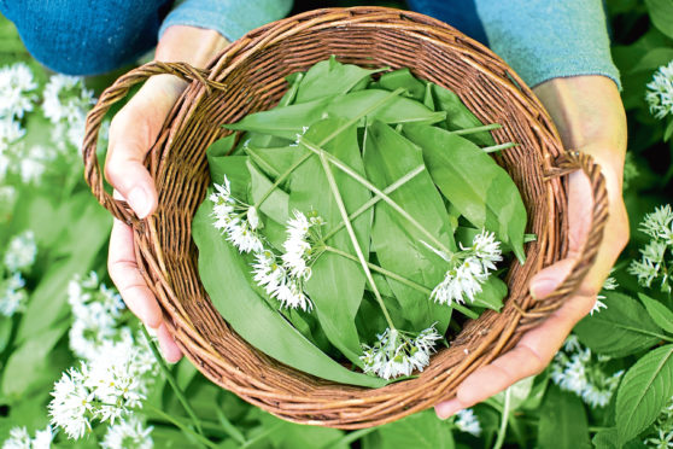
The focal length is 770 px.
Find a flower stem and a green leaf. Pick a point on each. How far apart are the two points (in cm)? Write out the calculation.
Flower stem: at (353, 235), depth ≈ 48.5 cm
Green leaf: at (331, 267), depth ≈ 49.2 cm
Offset in the image plane ≈ 2.5 cm
Depth offset = 49.2 - 48.5 = 0.7 cm
Total distance = √(offset in the image plane² + depth offset²) = √(2.5² + 0.7²) = 2.6 cm
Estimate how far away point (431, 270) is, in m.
0.491
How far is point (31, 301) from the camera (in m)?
0.648
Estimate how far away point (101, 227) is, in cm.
64.6
